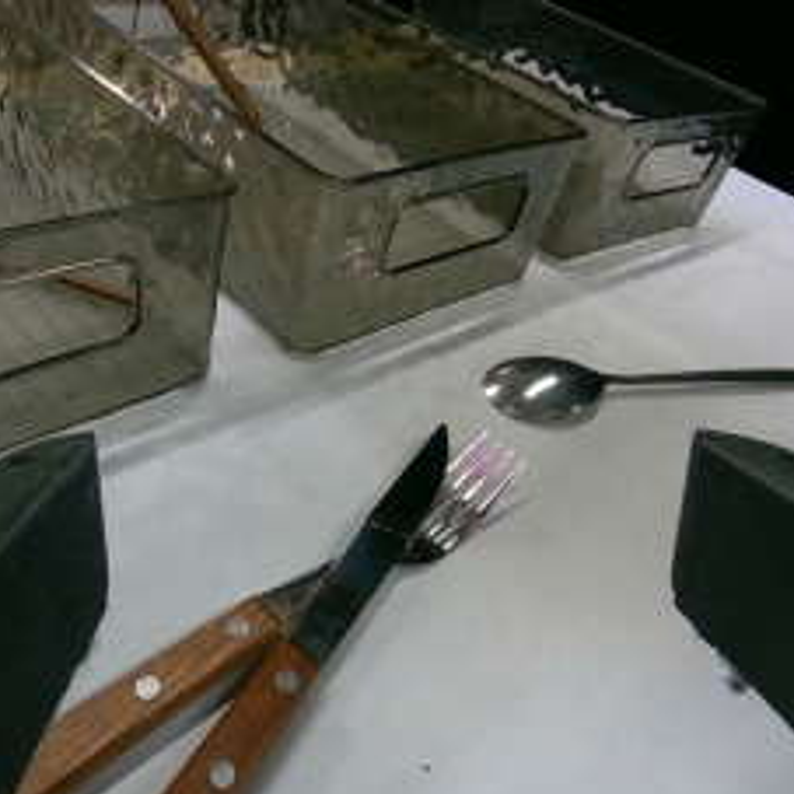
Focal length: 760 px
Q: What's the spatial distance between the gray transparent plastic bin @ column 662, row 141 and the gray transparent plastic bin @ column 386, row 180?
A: 19.5 cm
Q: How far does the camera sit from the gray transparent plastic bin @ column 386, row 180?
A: 25.9 cm
